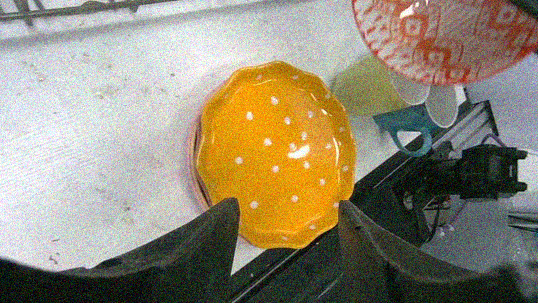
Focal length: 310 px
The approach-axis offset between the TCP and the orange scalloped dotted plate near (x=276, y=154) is 0.143 m.
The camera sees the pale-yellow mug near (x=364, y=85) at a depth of 0.391 m.
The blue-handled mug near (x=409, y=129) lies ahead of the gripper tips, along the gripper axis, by 0.252 m.
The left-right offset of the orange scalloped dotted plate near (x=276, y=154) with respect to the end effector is 0.021 m left.
